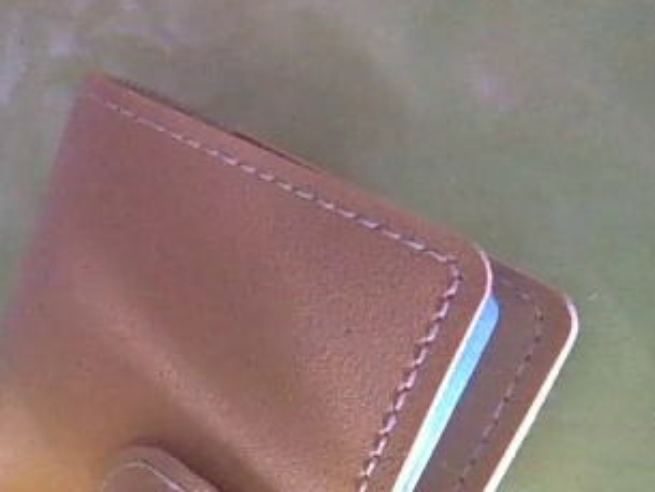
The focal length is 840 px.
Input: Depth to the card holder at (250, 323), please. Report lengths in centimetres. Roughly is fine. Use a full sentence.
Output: Relative to the camera, the card holder at (250, 323) sits at a depth of 10 centimetres.
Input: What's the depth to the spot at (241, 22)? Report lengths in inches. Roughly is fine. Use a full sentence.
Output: From the lens, the spot at (241, 22) is about 5 inches away.
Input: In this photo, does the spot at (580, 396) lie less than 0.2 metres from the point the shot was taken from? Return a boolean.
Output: True
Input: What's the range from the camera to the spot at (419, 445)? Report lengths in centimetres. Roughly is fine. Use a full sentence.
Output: The spot at (419, 445) has a depth from the camera of 10 centimetres.
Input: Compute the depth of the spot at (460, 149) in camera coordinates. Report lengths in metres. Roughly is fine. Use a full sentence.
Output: The spot at (460, 149) sits 0.12 metres from the camera.
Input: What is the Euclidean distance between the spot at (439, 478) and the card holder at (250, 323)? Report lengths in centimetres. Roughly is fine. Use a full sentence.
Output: The direct distance between the spot at (439, 478) and the card holder at (250, 323) works out to 3 centimetres.
